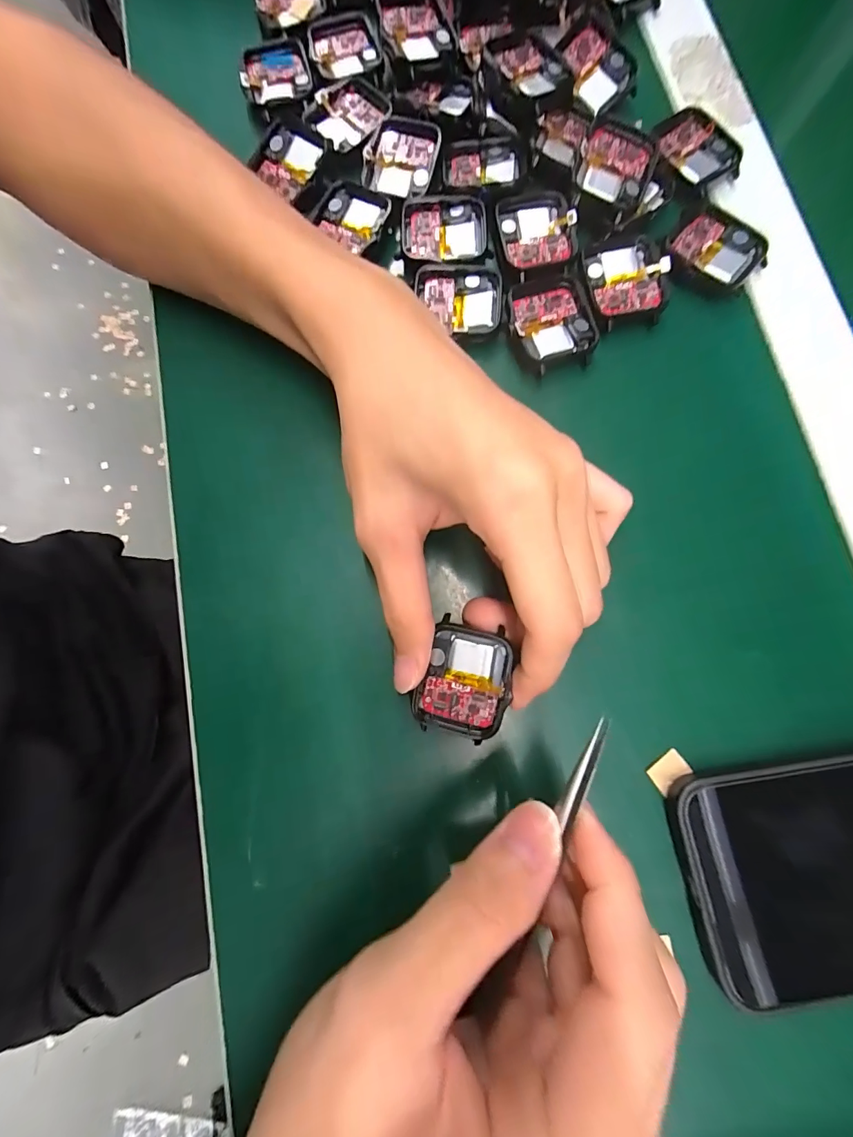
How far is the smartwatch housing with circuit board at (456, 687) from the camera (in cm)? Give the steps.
Edge pixels: (482, 630), (448, 731)
Actual size ≈ 4.4 cm
Apparent size = √((482 - 448)² + (731 - 630)²) = 107 px
Focal length ≈ 430 px
Distance = focal length · actual size / apparent size = 430 · 4.4 / 107 = 17.7 cm
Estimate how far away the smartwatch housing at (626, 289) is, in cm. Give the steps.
Edge pixels: (611, 238), (611, 330)
Actual size ≈ 4.5 cm
Apparent size = 330 - 238 = 92 px
Distance = focal length · actual size / apparent size = 430 · 4.5 / 92 = 21.0 cm
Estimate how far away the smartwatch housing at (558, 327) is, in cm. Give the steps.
Edge pixels: (517, 285), (542, 376)
Actual size ≈ 4.5 cm
Apparent size = √((542 - 517)² + (376 - 285)²) = 94 px
Distance = focal length · actual size / apparent size = 430 · 4.5 / 94 = 20.6 cm
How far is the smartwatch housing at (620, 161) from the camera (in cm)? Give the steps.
Edge pixels: (629, 126), (601, 203)
Actual size ≈ 4.1 cm
Apparent size = √((629 - 601)² + (203 - 126)²) = 82 px
Distance = focal length · actual size / apparent size = 430 · 4.1 / 82 = 21.5 cm
